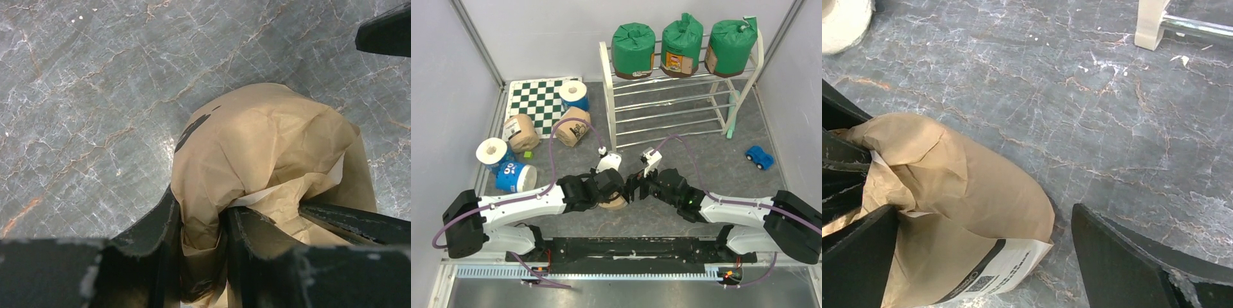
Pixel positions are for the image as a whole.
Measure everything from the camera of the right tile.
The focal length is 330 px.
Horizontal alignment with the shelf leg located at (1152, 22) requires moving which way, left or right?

right

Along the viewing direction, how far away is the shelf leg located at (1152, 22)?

approximately 232 mm

